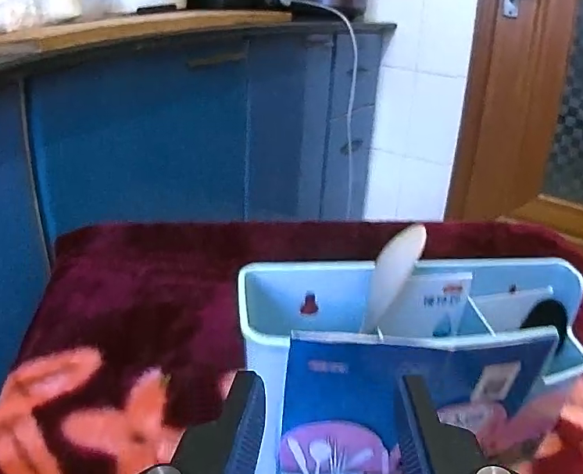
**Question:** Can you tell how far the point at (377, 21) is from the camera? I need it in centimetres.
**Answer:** Roughly 144.8 cm.

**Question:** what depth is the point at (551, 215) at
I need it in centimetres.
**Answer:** Roughly 140.2 cm.

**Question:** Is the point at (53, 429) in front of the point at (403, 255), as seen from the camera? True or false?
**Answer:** False.

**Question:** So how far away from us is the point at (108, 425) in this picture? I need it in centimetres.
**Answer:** Roughly 27.9 cm.

